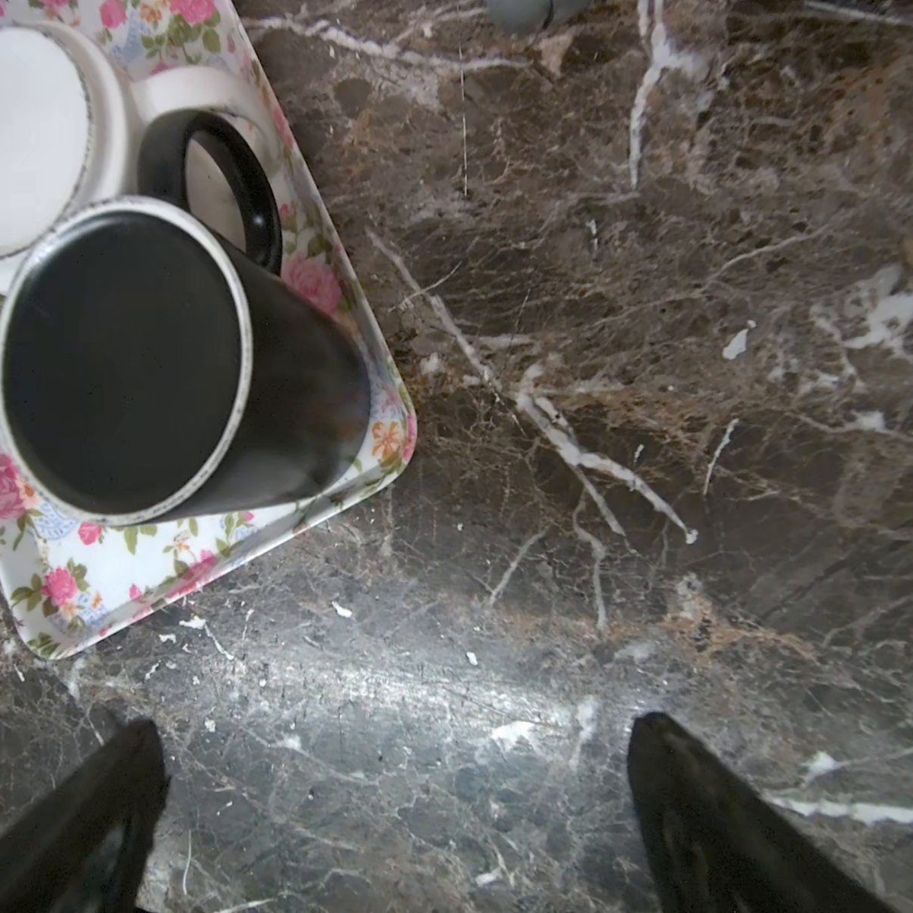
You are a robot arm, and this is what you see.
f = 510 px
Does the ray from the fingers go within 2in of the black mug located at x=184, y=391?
No.
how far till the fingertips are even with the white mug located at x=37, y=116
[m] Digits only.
0.123
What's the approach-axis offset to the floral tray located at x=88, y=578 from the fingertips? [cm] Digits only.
13.6
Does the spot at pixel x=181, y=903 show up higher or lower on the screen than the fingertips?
Lower.
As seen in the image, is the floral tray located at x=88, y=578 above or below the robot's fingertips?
Above.
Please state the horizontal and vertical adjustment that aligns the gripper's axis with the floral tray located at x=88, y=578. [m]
left by 0.150, then down by 0.075
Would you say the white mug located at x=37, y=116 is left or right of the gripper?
left
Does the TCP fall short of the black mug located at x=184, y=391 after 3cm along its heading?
Yes.
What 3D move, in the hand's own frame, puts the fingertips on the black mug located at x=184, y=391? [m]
left by 0.052, then up by 0.043, then forward by 0.059
